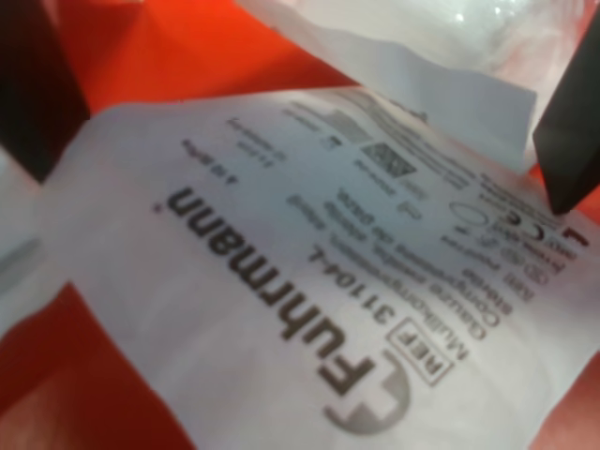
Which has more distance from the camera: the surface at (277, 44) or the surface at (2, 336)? I think the surface at (277, 44).
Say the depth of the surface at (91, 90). I'd estimate 5.9 in.
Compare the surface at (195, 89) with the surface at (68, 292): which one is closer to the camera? Going with the surface at (68, 292).
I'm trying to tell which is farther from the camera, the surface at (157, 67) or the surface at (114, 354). The surface at (157, 67) is further away.
